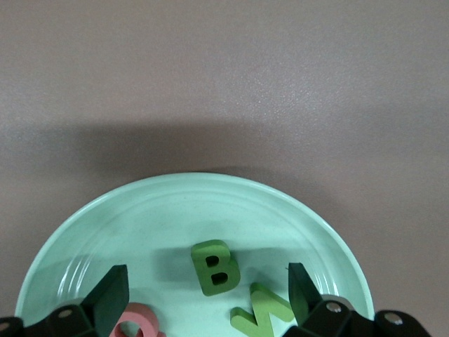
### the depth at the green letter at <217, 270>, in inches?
It's 6.2 inches away.

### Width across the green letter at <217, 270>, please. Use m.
The green letter at <217, 270>: about 0.023 meters.

